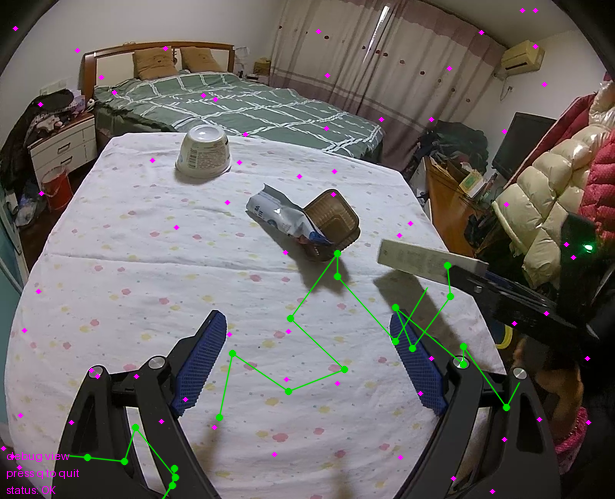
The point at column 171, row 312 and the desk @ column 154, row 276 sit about 4.3 cm from each other.
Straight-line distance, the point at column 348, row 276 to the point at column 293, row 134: 99.6 cm.
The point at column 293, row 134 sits 104.9 cm from the camera.
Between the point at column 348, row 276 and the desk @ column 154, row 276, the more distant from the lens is the point at column 348, row 276.
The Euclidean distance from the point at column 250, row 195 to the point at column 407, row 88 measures 303.9 cm.
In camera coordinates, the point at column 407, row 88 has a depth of 220.8 cm.
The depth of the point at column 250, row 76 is 265.8 cm.
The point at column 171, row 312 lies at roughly 17.5 cm from the camera.
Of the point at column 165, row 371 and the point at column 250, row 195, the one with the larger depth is the point at column 250, row 195.
